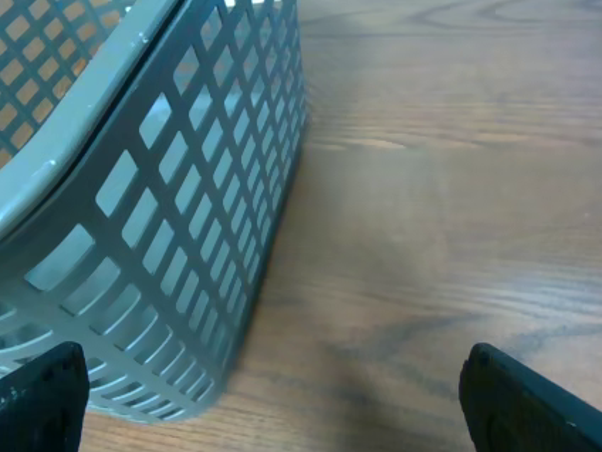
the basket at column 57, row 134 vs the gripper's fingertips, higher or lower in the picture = higher
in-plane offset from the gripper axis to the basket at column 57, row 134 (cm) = left: 6.1, up: 3.2
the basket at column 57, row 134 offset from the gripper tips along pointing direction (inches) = 2.2
